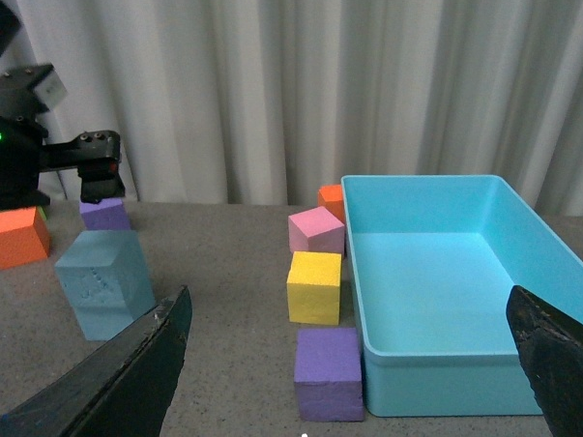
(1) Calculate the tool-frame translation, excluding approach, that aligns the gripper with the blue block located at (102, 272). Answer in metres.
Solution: left by 0.218, down by 0.177
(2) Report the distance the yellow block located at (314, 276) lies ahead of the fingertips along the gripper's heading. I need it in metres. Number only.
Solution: 0.263
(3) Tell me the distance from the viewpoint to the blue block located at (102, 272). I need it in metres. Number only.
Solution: 0.385
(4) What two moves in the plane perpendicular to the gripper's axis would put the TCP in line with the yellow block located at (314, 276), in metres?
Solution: left by 0.004, down by 0.214
